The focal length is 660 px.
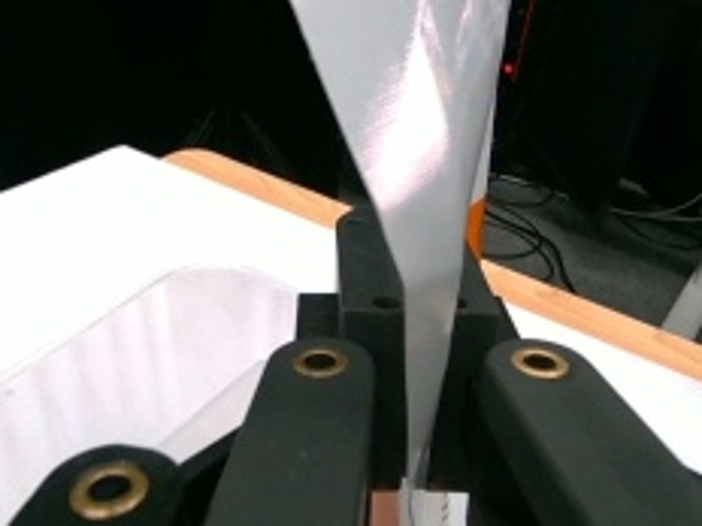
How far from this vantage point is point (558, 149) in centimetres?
169.7

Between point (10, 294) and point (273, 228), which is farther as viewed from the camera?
point (273, 228)

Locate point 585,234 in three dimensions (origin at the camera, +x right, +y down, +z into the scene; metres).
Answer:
(0.621, -0.078, 1.759)

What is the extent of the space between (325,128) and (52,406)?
52.30 inches

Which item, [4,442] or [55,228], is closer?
[4,442]

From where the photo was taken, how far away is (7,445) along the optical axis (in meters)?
0.203

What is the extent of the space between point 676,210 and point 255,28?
1.202m

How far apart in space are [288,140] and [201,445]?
53.51 inches

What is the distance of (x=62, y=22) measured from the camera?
1018mm

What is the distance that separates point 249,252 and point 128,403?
0.610ft

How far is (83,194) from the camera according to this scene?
45.6cm

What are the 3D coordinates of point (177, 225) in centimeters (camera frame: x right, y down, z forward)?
(-11.6, -2.6, 43.6)

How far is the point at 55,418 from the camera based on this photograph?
215 millimetres

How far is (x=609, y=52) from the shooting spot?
1.469 meters

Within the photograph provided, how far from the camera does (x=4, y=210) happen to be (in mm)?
431

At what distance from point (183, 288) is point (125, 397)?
4.4cm

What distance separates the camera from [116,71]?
1.145 m

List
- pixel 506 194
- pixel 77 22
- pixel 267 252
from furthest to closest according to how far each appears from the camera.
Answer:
pixel 506 194, pixel 77 22, pixel 267 252

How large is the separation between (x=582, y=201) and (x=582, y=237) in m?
0.154

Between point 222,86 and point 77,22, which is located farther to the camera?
point 222,86

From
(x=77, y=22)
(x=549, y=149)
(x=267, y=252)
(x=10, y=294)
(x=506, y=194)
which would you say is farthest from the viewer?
(x=506, y=194)

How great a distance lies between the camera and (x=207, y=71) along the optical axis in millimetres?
1335

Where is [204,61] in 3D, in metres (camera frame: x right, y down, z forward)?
(-0.300, -0.411, 1.318)
